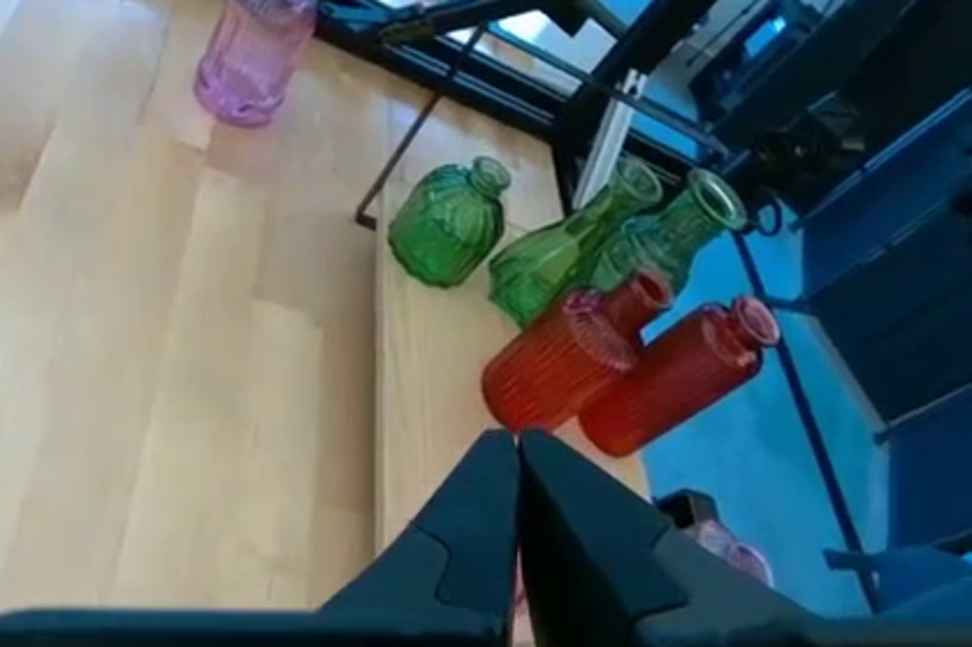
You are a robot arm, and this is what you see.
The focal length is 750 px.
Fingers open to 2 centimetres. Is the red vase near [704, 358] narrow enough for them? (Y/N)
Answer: N
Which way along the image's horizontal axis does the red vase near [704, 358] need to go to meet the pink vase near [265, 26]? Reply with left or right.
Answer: left
